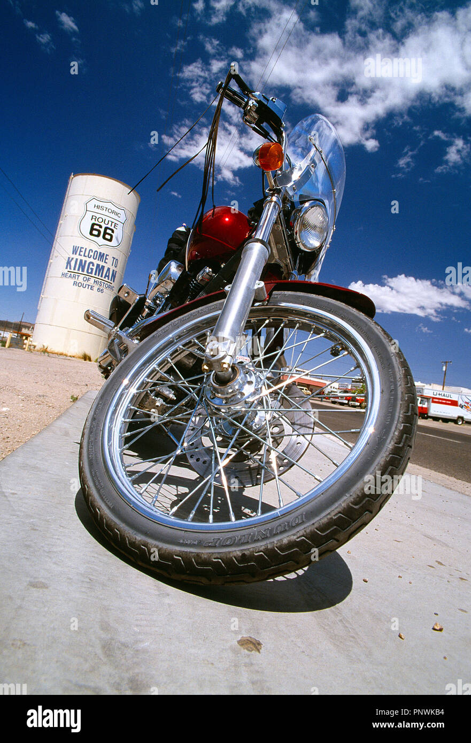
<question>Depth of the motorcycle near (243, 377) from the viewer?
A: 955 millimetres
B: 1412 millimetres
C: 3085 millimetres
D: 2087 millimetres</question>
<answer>A</answer>
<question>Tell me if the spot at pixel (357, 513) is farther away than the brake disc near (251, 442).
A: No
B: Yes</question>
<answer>A</answer>
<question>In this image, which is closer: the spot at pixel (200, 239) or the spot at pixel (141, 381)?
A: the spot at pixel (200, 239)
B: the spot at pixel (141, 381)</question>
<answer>B</answer>
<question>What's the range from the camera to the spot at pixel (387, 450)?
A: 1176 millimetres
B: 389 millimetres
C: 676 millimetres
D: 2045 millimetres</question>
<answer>C</answer>
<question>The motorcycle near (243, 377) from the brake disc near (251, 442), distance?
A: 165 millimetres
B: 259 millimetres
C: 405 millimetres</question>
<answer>A</answer>
